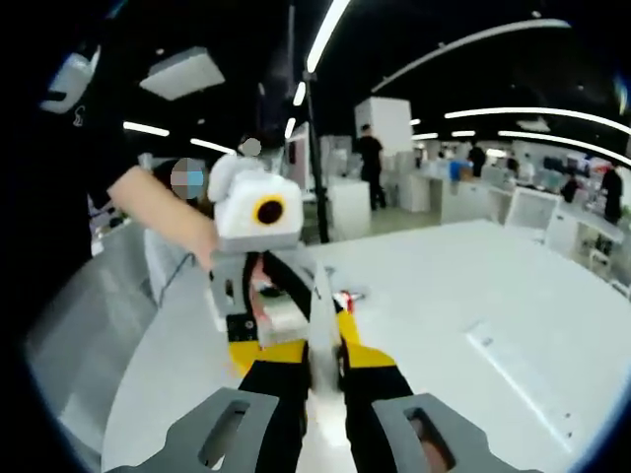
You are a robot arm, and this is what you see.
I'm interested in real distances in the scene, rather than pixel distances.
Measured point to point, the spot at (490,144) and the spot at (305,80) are 16.5 ft apart.
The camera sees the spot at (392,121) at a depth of 13.0 ft.
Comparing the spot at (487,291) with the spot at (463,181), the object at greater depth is the spot at (463,181).
